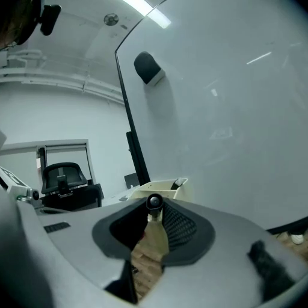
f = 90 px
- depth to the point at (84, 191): 55.6 centimetres
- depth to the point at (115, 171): 164.1 centimetres
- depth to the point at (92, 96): 166.6 centimetres
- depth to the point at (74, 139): 124.3 centimetres
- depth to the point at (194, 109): 14.7 centimetres
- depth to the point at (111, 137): 180.8 centimetres
